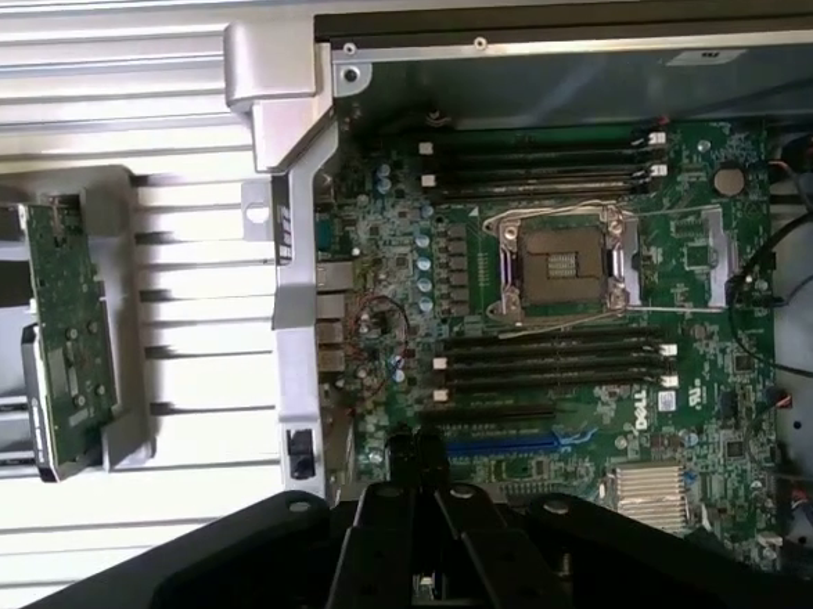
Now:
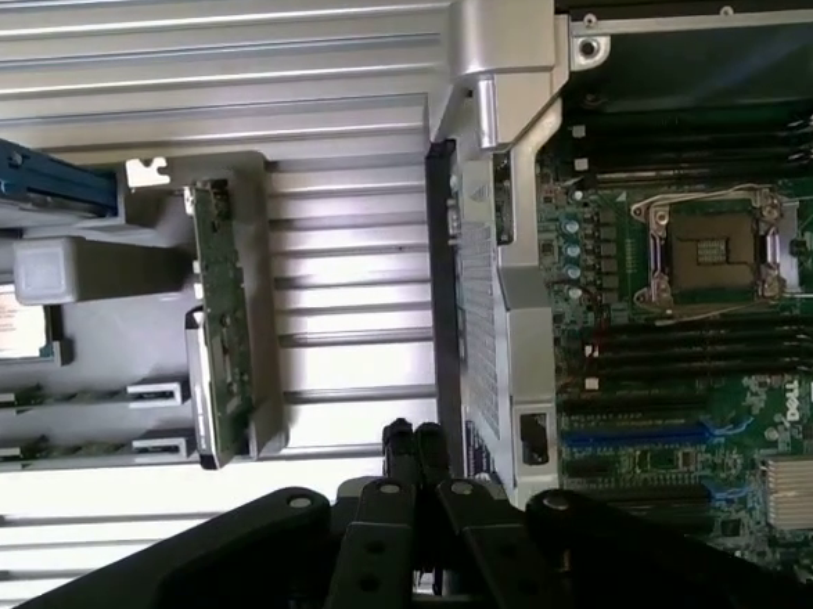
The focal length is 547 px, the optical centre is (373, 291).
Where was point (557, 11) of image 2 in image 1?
[317, 40]
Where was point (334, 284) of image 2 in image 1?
[204, 296]
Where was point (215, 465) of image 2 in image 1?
[54, 478]
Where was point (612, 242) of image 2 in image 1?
[464, 256]
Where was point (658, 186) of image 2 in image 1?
[508, 201]
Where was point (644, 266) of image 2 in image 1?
[497, 279]
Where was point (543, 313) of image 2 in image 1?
[308, 332]
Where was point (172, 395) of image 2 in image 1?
[26, 407]
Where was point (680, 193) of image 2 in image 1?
[530, 208]
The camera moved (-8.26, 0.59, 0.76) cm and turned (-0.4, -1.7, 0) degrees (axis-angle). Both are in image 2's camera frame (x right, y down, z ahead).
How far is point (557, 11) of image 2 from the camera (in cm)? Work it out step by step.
Match in image 1: (317, 40)
Lens distortion: small
With the camera's turn undone = (317, 40) rotated by (0.4, 1.7, 0) degrees = (333, 36)
Shift in x = 333 − 557 = -224 px
Pixels from centre = 333 − 373 = -40 px
Depth = (focal length × move right − pixels from centre × move ahead) ÷ shift = (547 × (-8.26) − (-40) × 0.76) ÷ (-224) = (-4518.22 − (-30.4)) ÷ (-224) = -4487.82 ÷ (-224) = 20.0 cm
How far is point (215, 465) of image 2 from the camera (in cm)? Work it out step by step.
Match in image 1: (54, 478)
Lens distortion: small
With the camera's turn undone = (54, 478) rotated by (0.4, 1.7, 0) degrees = (76, 471)
Shift in x = 76 − 215 = -139 px
Pixels from centre = 76 − 373 = -297 px
Depth = (focal length × move right − pixels from centre × move ahead) ÷ shift = (547 × (-8.26) − (-297) × 0.76) ÷ (-139) = (-4518.22 − (-225.72)) ÷ (-139) = -4292.5 ÷ (-139) = 30.9 cm
